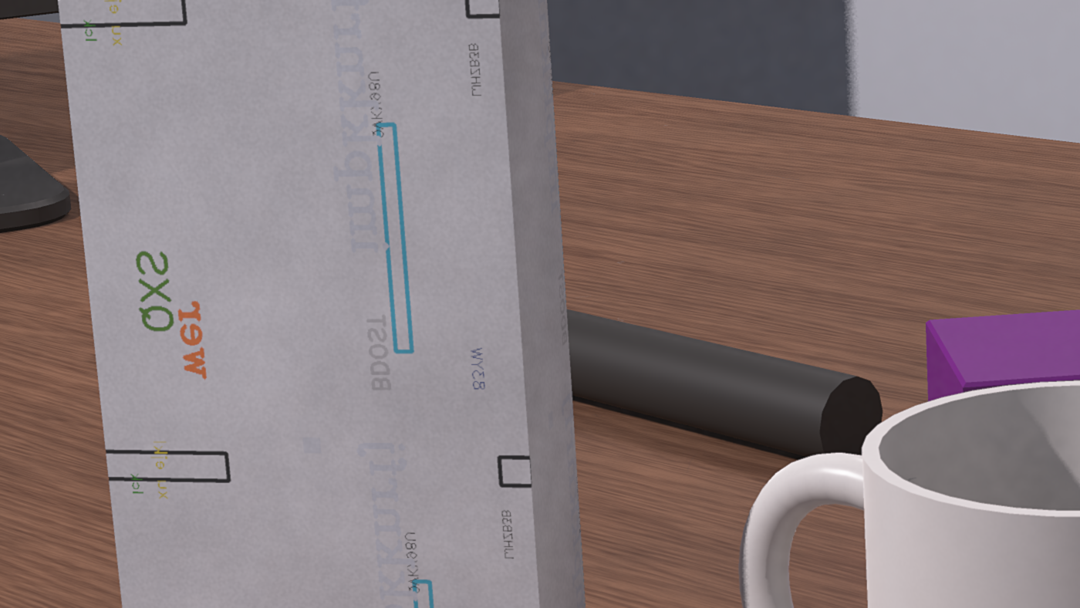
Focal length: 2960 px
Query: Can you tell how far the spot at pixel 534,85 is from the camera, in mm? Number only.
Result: 577
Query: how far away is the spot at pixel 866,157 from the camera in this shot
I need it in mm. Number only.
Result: 1183
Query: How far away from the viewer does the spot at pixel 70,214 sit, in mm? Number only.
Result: 1175
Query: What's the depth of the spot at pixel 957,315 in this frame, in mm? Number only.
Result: 947
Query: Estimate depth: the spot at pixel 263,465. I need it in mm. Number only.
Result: 587
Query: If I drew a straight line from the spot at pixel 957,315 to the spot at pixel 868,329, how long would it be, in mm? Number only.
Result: 31
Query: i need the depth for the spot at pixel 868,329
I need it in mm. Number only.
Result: 937
